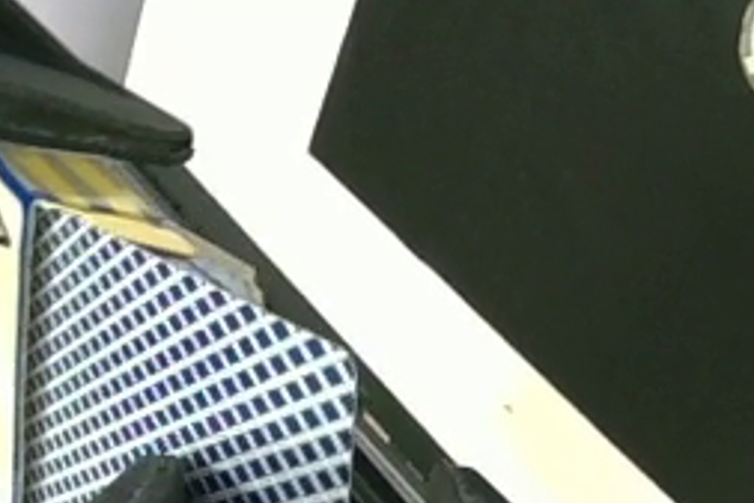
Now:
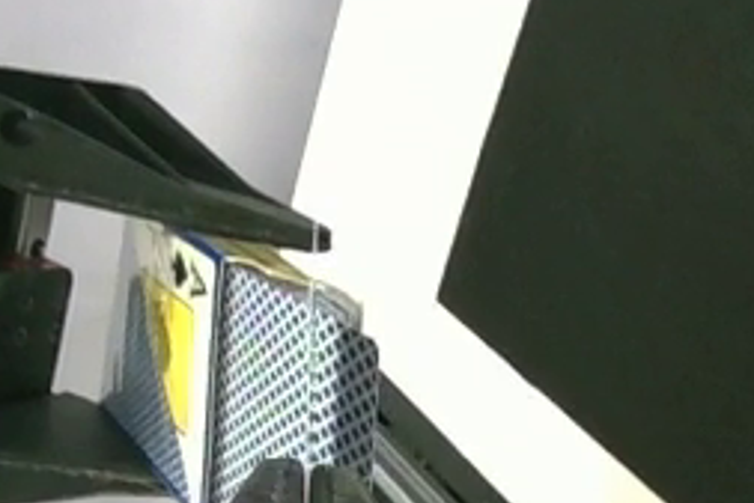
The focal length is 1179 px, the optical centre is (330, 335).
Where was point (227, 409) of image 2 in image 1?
[45, 403]
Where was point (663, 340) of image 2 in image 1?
[579, 219]
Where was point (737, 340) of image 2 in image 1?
[670, 225]
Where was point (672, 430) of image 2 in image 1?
[585, 324]
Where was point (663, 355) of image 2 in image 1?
[578, 236]
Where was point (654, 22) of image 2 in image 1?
out of view
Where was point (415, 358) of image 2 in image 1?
[284, 219]
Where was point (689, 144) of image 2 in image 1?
out of view
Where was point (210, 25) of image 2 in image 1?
out of view
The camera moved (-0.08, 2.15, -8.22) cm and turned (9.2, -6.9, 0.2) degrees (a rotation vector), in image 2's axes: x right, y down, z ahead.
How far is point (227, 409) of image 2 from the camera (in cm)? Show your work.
In image 1: (45, 403)
Lens distortion: small
Corrected for the turn = (45, 403) rotated by (-9.2, 6.9, -0.2) degrees = (188, 594)
Shift in y = 594 - 409 = 185 px
Pixels from centre = 594 - 335 = 259 px
Depth = (focal length * move down - pixels from centre * move ahead) / shift = (1179 * 2.15 - 259 * (-8.22)) / 185 = (2534.85 - (-2128.98)) / 185 = 4663.83 / 185 = 25.2 cm
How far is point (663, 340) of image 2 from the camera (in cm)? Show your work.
In image 1: (579, 219)
Lens distortion: small
Corrected for the turn = (579, 219) rotated by (-9.2, 6.9, -0.2) degrees = (731, 407)
Shift in x = 731 - 663 = 68 px
Pixels from centre = 731 - 330 = 401 px
Depth = (focal length * move right - pixels from centre * move ahead) / shift = (1179 * (-0.08) - 401 * (-8.22)) / 68 = (-94.32 - (-3296.22)) / 68 = 3201.9 / 68 = 47.1 cm
